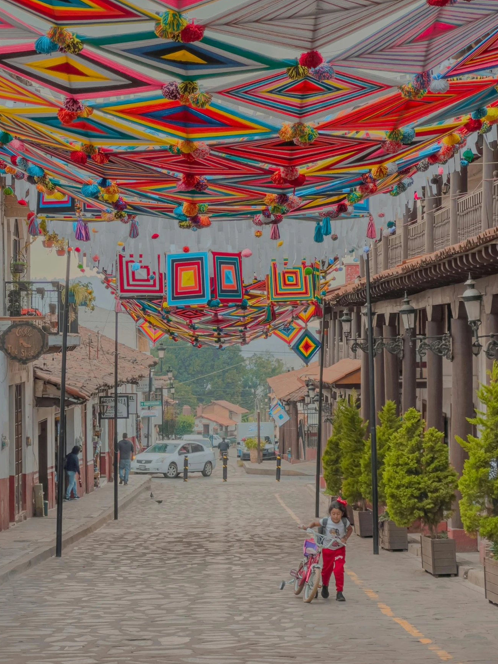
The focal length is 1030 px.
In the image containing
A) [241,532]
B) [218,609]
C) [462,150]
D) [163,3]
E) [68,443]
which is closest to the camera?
[163,3]

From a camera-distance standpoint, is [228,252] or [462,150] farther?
[228,252]

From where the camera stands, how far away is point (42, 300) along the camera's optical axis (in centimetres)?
2387

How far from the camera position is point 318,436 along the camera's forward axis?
25.4 metres

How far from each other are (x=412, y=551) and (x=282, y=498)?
14982mm

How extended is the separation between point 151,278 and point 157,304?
252cm

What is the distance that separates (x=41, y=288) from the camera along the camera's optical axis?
78.3 ft

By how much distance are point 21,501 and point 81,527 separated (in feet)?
8.28

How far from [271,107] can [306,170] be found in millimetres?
1496

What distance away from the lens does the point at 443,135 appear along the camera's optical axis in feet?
23.8

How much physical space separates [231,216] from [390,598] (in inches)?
248

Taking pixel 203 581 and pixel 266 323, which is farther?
pixel 266 323

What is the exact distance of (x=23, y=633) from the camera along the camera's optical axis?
11.1 m

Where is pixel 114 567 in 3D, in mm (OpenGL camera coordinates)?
(-2230, -3902, -16975)

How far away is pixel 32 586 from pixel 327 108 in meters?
10.6

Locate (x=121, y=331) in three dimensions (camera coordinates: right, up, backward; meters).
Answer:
(-8.80, 0.04, -70.68)

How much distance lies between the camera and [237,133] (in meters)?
6.56

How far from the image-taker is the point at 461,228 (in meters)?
19.5

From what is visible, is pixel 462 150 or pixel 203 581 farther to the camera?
pixel 203 581

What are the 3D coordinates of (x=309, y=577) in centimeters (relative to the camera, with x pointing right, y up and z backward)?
(78, -318, -1332)

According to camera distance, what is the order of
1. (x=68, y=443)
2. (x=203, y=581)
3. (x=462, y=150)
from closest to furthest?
(x=462, y=150) → (x=203, y=581) → (x=68, y=443)

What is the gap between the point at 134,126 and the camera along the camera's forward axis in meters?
6.48

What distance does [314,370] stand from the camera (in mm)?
44040
